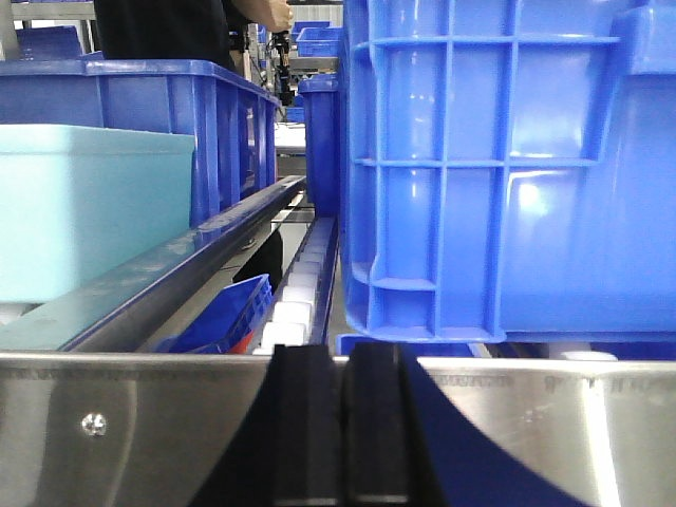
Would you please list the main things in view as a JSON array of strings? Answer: ["blue plastic crates", "pale teal bin", "white rollers", "metal rails", "shiny metal surface", "dark gripper parts", "person in dark clothing"]
I'm wondering how far the point at (174, 299) is from the point at (432, 163). Give it in cm. Answer: around 19.9 cm
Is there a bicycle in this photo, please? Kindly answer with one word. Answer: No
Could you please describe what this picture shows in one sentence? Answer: Several blue plastic crates and a pale teal bin stand around metal rails and white rollers, with a shiny metal surface and dark gripper parts in the foreground and part of a person in the background.
What's the length of the vector from the big ribbed crate at (507, 170) to the white roller track at (297, 297)? Give it in cm. Answer: around 16.9 cm
Where along the depth axis is the big ribbed crate at (507, 170), counting from the camera? Give it in cm. Answer: around 24.7 cm
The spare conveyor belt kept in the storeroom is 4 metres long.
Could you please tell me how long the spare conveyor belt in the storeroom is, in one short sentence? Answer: The spare conveyor belt is 4 metres long.
